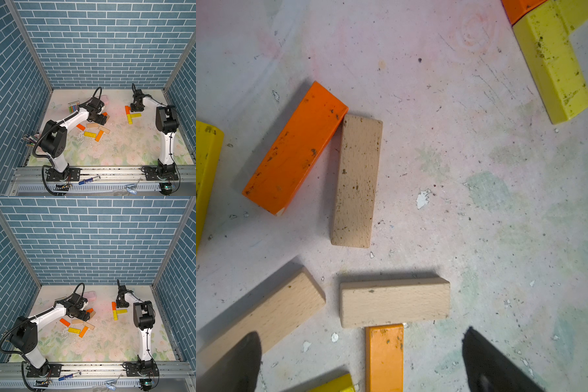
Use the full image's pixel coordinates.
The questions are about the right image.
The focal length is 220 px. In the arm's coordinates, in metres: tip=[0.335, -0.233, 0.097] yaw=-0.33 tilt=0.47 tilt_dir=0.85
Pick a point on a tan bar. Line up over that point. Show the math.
Tan bar: at (395, 302)
Where the gripper would land: (342, 272)
Error right in the image: about 0.039 m
Error up in the image: about -0.021 m
Image right, in the arm's axes = (cos(yaw), sin(yaw)) = (cos(-0.33), sin(-0.33)) = (0.946, -0.324)
Image up, in the arm's axes = (-sin(yaw), cos(yaw)) = (0.324, 0.946)
Move = error right * image right + error up * image up = 0.039 * (0.946, -0.324) + (-0.021) * (0.324, 0.946) = (0.030, -0.033) m
Target = tip + move = (0.335, -0.233) + (0.030, -0.033) = (0.365, -0.266) m
Length of the move = sqrt(0.030^2 + (-0.033)^2) = 0.045 m
Lined up before moving (within 0.02 m)? 0.045 >= 0.02, so no
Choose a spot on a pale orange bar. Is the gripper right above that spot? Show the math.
Pale orange bar: at (384, 360)
Where the gripper would land: (342, 272)
Error right in the image: about 0.032 m
Error up in the image: about -0.064 m
Image right, in the arm's axes = (cos(yaw), sin(yaw)) = (cos(-0.33), sin(-0.33)) = (0.946, -0.324)
Image up, in the arm's axes = (-sin(yaw), cos(yaw)) = (0.324, 0.946)
Move = error right * image right + error up * image up = 0.032 * (0.946, -0.324) + (-0.064) * (0.324, 0.946) = (0.010, -0.071) m
Target = tip + move = (0.335, -0.233) + (0.010, -0.071) = (0.345, -0.304) m
Length of the move = sqrt(0.010^2 + (-0.071)^2) = 0.072 m
Lined up (within 0.02 m)? 0.072 >= 0.02, so no
